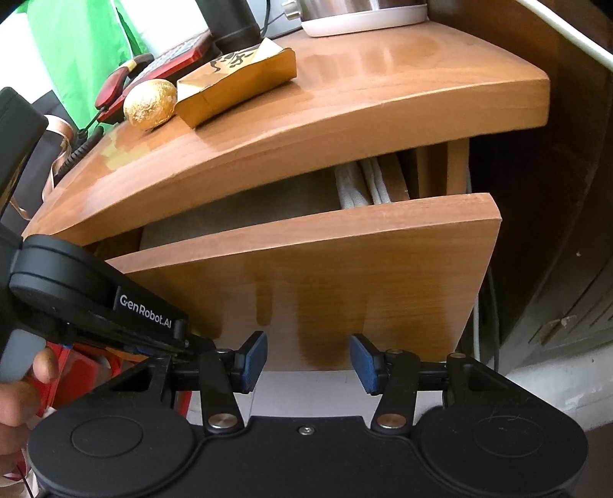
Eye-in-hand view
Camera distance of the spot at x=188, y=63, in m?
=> approximately 0.255 metres
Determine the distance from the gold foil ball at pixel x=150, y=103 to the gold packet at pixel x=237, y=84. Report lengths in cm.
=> approximately 8.3 centimetres
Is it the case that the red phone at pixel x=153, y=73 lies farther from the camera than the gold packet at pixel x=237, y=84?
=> yes
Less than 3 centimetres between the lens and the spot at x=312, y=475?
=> no
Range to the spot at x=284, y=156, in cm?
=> approximately 10.9 centimetres
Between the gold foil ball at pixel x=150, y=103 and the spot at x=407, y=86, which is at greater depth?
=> the gold foil ball at pixel x=150, y=103
